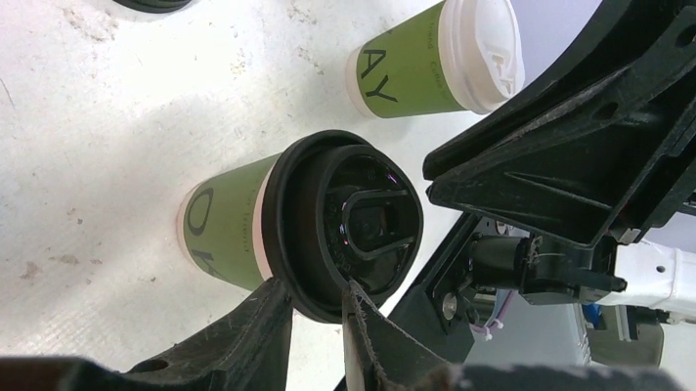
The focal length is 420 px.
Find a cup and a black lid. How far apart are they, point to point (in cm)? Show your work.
Cup: at (441, 65), depth: about 28.4 cm
Black lid: at (352, 209), depth: about 18.0 cm
Gap across the image: about 12.4 cm
Depth gap = 28.4 - 18.0 = 10.4 cm
Total distance = sqrt(gap across the image^2 + depth gap^2) = sqrt(12.4^2 + 10.4^2) = 16.2 cm
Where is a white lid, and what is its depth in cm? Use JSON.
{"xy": [478, 21], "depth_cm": 27.2}
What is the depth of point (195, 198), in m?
0.24
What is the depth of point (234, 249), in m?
0.20
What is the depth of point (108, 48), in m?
0.23
